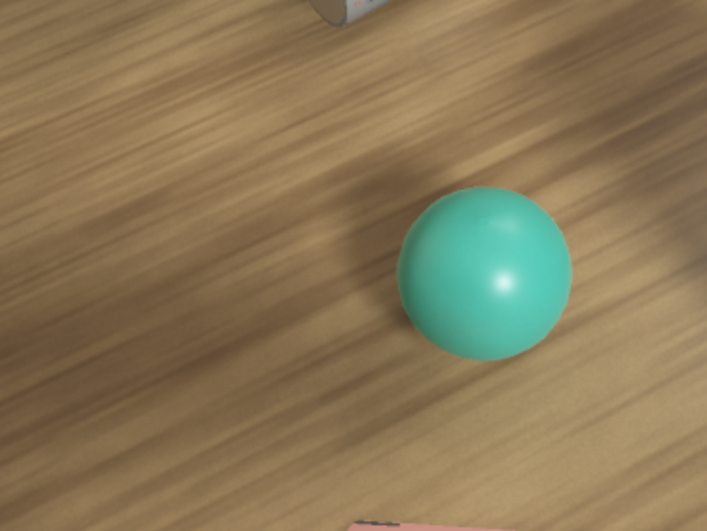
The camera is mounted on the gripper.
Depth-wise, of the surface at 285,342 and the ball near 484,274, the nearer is the ball near 484,274.
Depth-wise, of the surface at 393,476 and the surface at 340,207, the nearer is the surface at 393,476.
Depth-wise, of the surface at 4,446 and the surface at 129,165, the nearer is the surface at 4,446.
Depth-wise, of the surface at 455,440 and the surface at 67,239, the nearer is the surface at 455,440.
